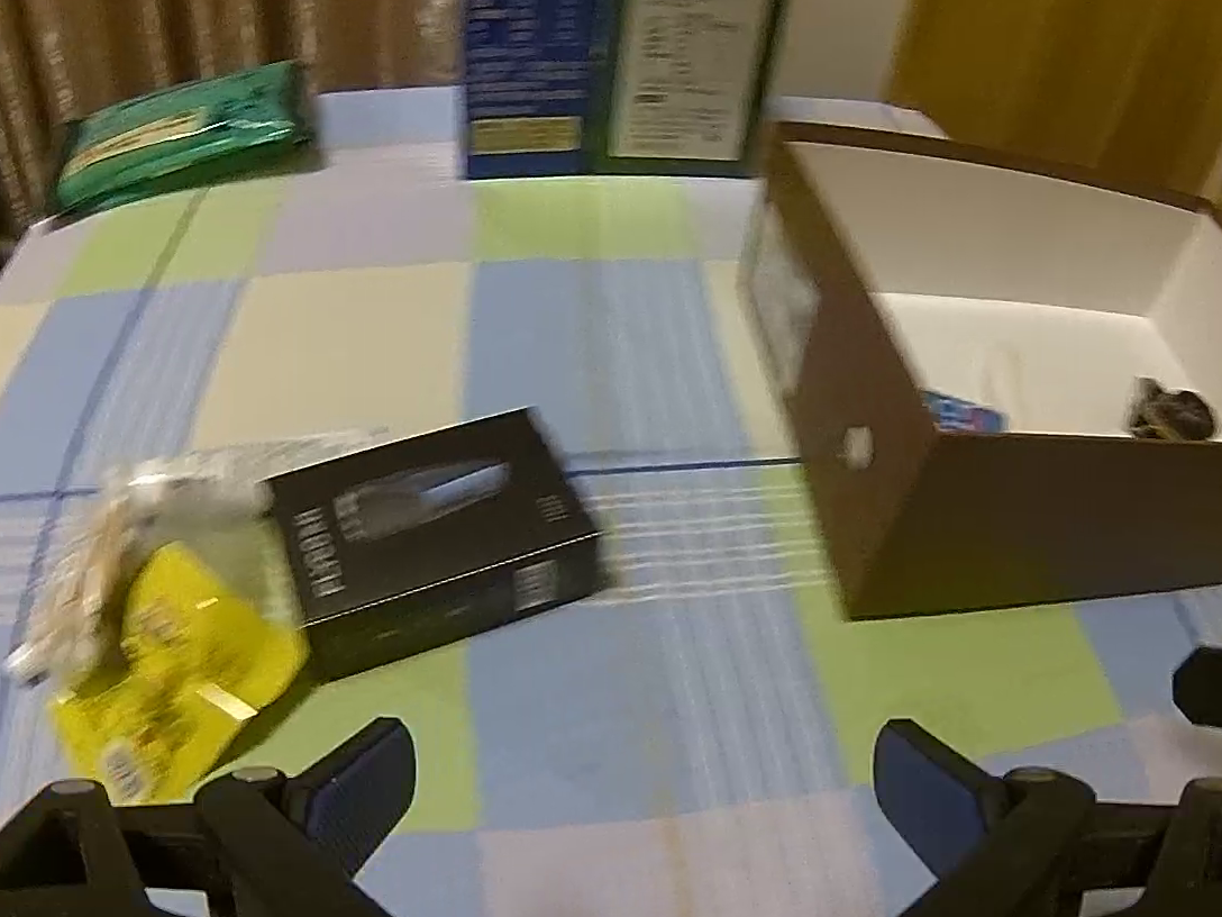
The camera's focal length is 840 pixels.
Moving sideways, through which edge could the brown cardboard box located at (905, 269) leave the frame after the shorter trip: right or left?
right

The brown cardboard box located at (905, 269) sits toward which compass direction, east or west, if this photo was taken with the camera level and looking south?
west

